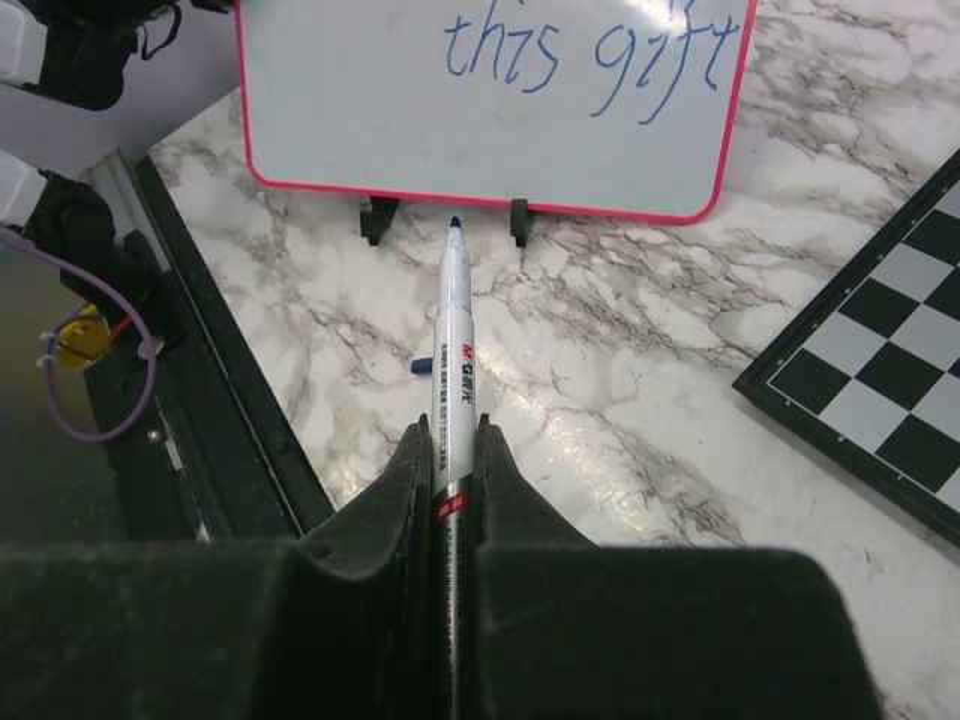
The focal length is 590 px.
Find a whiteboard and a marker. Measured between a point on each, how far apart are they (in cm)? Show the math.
Whiteboard: at (572, 105), depth ≈ 47.6 cm
Marker: at (455, 390), depth ≈ 12.7 cm
Difference across the image ≈ 22.9 cm
Depth difference = 47.6 - 12.7 = 34.9 cm
Straight-line distance = √(difference across the image² + depth difference²) = √(22.9² + 34.9²) = 41.7 cm
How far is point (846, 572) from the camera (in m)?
0.336
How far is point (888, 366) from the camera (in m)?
0.363
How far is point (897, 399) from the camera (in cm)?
35.2
